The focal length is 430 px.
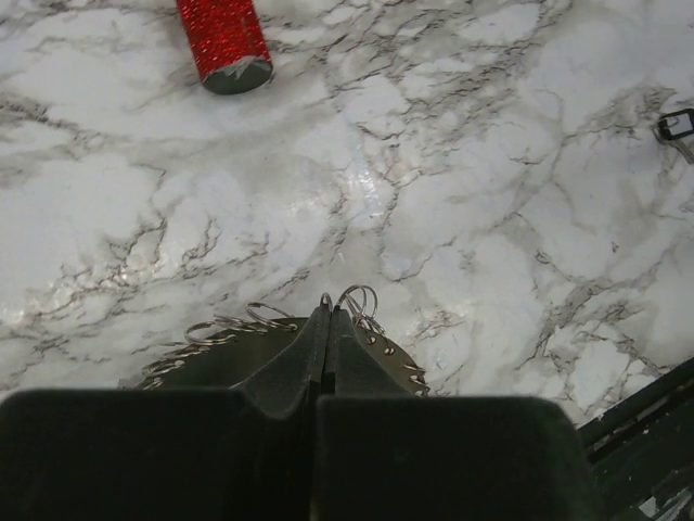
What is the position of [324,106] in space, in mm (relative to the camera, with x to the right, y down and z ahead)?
(-15, -97, 259)

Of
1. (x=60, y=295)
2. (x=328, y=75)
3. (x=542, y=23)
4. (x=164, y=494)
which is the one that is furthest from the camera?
(x=542, y=23)

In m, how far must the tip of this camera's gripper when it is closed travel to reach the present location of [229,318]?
0.104

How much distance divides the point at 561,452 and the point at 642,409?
37.2 centimetres

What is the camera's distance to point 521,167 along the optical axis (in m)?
0.299

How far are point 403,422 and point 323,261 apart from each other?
0.221m

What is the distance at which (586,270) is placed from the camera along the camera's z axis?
311 mm

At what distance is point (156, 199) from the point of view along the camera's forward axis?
22.7cm

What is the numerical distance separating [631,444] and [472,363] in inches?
6.09

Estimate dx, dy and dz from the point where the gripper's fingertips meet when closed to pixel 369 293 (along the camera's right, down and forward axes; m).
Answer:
(0.018, -0.002, 0.110)

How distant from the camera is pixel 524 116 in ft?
0.995

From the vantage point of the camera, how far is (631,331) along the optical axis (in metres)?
0.320

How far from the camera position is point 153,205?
0.226 meters

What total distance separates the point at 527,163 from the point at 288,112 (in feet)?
0.562

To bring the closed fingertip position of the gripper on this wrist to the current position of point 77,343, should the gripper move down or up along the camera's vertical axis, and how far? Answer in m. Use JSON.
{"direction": "down", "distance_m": 0.020}

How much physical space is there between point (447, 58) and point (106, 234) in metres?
0.240

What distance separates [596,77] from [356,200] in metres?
0.226

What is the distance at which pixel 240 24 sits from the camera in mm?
211

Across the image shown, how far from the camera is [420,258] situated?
0.271m

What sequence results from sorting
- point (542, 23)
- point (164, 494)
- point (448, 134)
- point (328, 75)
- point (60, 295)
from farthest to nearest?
point (542, 23), point (448, 134), point (328, 75), point (60, 295), point (164, 494)

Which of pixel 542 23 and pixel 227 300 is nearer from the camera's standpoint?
pixel 227 300

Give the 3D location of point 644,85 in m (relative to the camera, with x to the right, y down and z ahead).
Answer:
(0.240, -0.147, 0.342)

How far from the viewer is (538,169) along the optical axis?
30.4 centimetres

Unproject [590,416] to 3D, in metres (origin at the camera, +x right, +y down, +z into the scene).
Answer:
(0.174, 0.109, 0.304)

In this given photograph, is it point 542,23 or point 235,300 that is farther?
point 542,23

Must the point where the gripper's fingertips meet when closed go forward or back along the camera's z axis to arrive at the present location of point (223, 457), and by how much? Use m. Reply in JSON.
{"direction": "back", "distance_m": 0.113}
